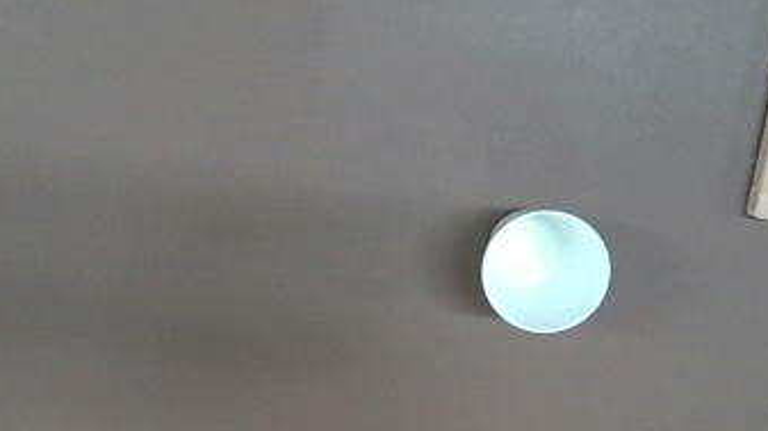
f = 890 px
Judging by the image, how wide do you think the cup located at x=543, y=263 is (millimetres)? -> 76
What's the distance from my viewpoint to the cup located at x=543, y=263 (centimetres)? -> 54.1
